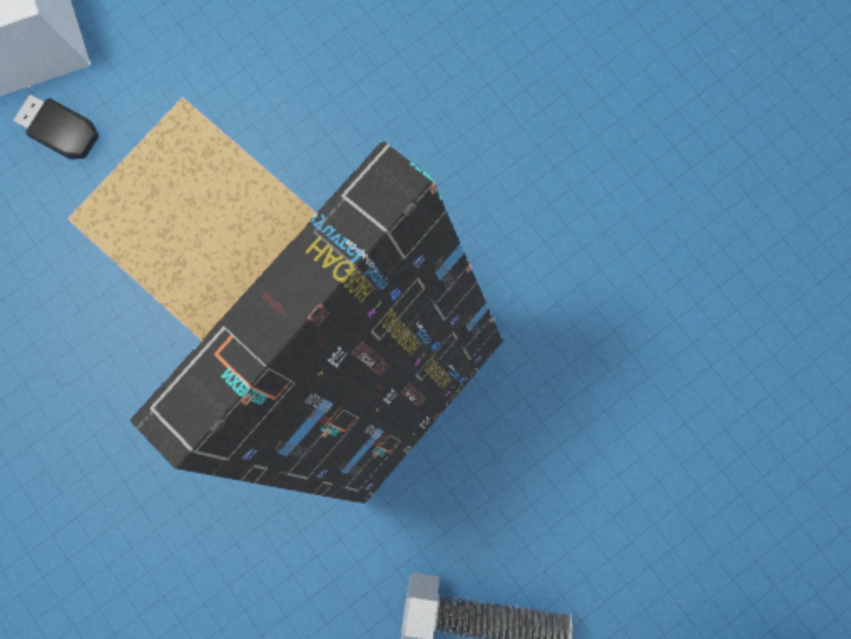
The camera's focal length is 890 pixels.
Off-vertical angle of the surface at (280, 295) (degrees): 77
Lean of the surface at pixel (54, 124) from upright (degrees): 90
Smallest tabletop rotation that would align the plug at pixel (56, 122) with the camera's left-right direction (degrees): 29
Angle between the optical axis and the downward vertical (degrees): 5
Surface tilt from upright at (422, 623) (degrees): 90
